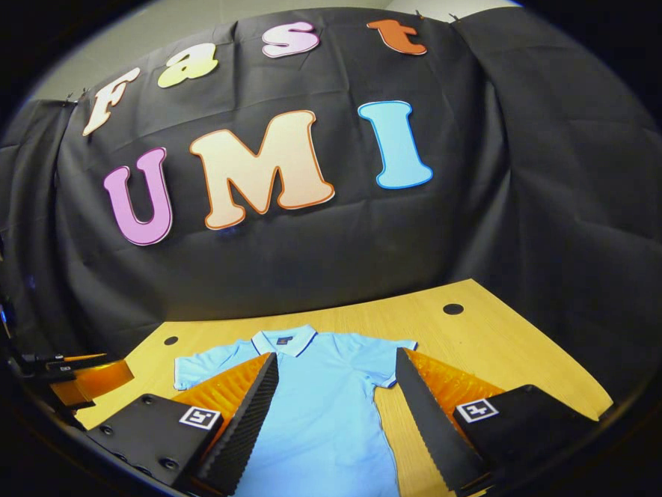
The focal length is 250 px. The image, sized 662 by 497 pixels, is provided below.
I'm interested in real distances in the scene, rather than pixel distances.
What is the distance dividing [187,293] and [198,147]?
49.0 centimetres

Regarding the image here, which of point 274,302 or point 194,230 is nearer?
point 194,230

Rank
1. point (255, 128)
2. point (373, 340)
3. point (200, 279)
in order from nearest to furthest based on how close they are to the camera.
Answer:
point (373, 340)
point (255, 128)
point (200, 279)

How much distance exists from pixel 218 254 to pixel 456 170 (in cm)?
75.1

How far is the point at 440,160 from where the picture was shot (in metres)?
0.614

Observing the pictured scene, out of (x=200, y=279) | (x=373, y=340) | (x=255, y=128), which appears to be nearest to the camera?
(x=373, y=340)

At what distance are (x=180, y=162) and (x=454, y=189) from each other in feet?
2.635

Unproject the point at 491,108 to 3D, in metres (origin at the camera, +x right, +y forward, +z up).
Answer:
(0.577, 0.577, 0.582)

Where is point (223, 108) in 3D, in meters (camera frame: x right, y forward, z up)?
(-0.313, 0.532, 0.458)

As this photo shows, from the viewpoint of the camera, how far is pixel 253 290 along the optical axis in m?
0.654

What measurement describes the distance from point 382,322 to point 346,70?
32.73 inches

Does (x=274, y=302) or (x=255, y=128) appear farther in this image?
(x=274, y=302)

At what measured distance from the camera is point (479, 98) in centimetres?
57.2

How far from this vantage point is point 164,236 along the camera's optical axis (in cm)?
56.8

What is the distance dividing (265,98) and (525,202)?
2.988 feet

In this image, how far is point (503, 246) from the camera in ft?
2.192

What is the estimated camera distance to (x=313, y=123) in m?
0.573

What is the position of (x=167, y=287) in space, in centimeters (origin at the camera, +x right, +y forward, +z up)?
(-52.2, 62.6, -14.0)

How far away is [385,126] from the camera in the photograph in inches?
23.14

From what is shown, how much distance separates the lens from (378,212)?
63.0 cm

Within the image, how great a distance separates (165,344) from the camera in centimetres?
53.9

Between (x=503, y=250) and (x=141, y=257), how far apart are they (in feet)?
3.922

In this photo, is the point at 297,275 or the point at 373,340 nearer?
the point at 373,340
